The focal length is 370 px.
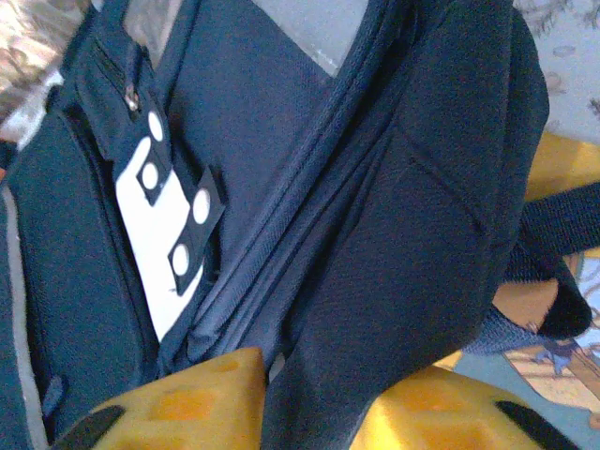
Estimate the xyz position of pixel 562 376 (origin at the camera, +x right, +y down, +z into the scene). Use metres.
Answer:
(0.101, 0.059, 0.140)

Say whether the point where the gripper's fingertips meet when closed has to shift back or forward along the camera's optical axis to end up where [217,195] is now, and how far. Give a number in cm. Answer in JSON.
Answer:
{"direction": "forward", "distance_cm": 5.5}

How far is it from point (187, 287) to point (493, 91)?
136 millimetres

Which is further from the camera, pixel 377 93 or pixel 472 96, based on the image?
pixel 377 93

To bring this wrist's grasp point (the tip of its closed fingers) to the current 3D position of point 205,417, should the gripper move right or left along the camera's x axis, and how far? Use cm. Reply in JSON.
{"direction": "left", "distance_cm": 1.8}

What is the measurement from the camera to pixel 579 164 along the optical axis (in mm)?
147

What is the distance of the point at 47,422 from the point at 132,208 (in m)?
0.144

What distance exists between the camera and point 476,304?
7.5 centimetres

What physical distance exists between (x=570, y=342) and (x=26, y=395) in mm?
298

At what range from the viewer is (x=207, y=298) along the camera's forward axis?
15.0cm

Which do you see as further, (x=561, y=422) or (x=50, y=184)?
(x=50, y=184)

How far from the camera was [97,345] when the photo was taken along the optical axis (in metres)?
0.213

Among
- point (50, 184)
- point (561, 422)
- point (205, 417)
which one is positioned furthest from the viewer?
point (50, 184)

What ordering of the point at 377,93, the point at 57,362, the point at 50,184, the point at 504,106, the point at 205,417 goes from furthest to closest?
1. the point at 50,184
2. the point at 57,362
3. the point at 377,93
4. the point at 504,106
5. the point at 205,417

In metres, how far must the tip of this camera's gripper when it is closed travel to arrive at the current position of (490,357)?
0.101

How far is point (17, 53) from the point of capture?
0.397m

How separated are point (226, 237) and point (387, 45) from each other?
90 mm

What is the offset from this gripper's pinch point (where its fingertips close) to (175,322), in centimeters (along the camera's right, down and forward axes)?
(-6.0, 1.0, 7.5)

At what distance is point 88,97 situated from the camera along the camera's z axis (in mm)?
263

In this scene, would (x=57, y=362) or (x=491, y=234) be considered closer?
(x=491, y=234)

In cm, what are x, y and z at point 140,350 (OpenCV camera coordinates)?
(-8.4, 6.5, 18.8)

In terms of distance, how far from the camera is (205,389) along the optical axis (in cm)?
7.0

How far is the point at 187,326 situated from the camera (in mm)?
160

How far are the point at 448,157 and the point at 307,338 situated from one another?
4.9cm

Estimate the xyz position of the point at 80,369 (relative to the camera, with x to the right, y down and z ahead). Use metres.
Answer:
(-0.134, 0.087, 0.218)

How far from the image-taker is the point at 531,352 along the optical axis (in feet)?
0.480

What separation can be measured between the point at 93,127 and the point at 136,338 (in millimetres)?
156
